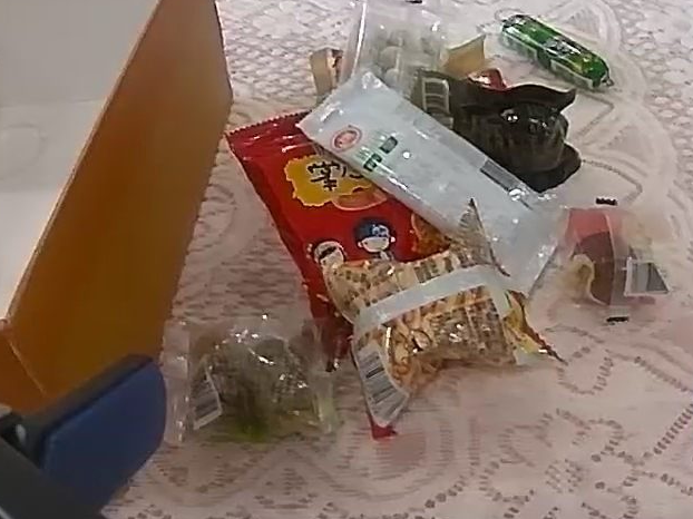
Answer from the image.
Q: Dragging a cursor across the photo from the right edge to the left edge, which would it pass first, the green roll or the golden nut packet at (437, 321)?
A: The green roll
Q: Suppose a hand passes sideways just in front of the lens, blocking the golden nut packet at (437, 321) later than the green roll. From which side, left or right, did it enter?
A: Right
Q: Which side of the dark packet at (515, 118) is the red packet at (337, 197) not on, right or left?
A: Right
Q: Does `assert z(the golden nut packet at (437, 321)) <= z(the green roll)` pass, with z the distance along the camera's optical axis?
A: Yes
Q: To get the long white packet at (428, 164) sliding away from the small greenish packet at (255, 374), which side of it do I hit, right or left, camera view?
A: Left
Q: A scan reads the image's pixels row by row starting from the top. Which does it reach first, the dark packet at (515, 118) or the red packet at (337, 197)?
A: The dark packet
